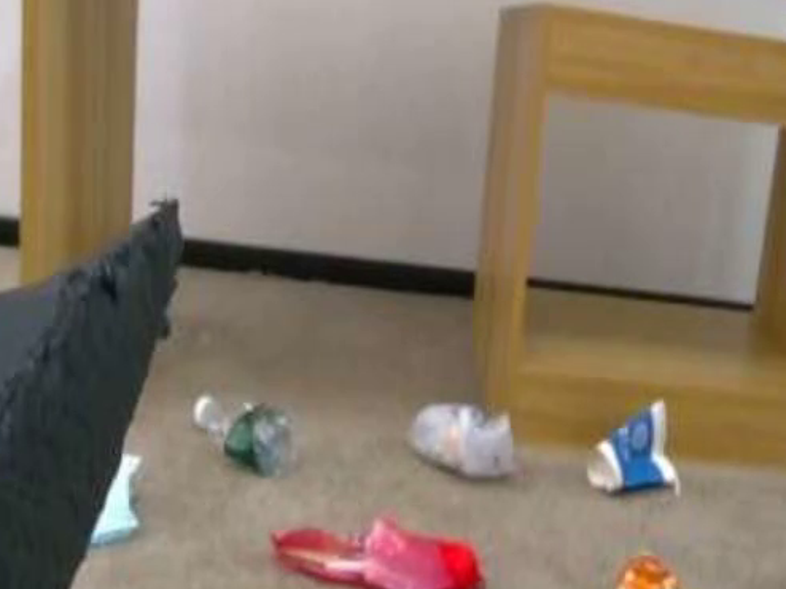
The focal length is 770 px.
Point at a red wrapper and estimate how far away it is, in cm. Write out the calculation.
Pixel: (404, 565)
Edge pixels: (288, 531), (481, 580)
Size in the image = sqrt((481 - 288)^2 + (580 - 531)^2) = 199 px
Real size ≈ 20.7 cm
Distance = focal length * real size / size in the image = 770 * 20.7 / 199 = 80.1 cm
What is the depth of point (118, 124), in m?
1.28
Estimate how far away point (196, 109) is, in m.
1.62
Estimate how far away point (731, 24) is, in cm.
168.2
